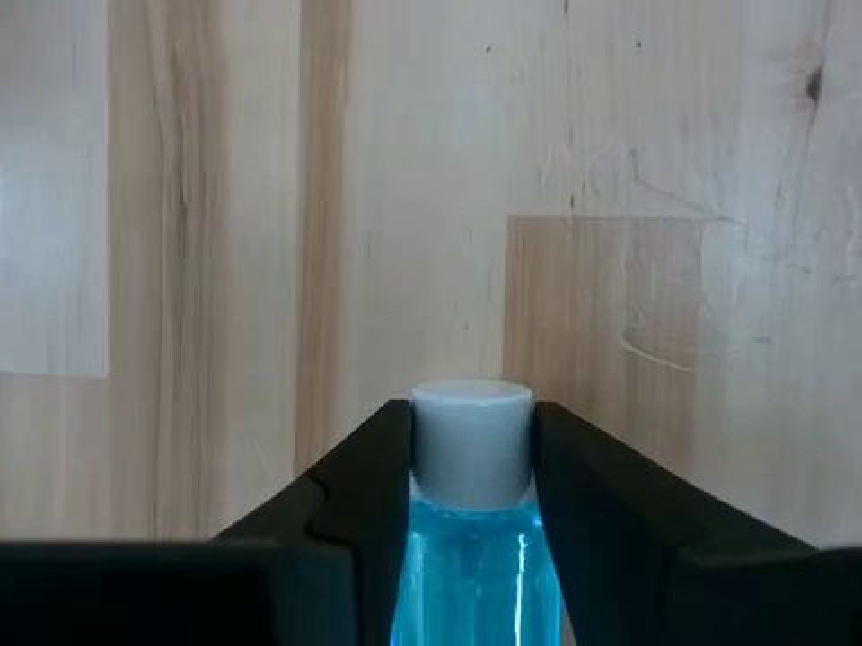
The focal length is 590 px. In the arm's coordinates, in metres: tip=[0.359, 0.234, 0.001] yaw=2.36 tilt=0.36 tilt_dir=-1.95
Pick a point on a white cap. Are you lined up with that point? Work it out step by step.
White cap: pixel (469, 442)
Where the gripper would land: (473, 424)
Gap right in the picture ≈ 0.001 m
Gap up in the picture ≈ -0.001 m
Picture right, in the arm's axes = (cos(yaw), sin(yaw)) = (cos(2.36), sin(2.36)) = (-0.710, 0.704)
Picture up, in the arm's axes = (-sin(yaw), cos(yaw)) = (-0.704, -0.710)
Move = gap right * picture right + gap up * picture up = 0.001 * (-0.710, 0.704) + (-0.001) * (-0.704, -0.710) = (0.000, 0.001) m
Goal = tip + move = (0.359, 0.234) + (0.000, 0.001) = (0.359, 0.235) m
Length of the move = sqrt(0.000^2 + 0.001^2) = 0.001 m
Lined up (within 0.02 m)? 0.001 < 0.02, so yes
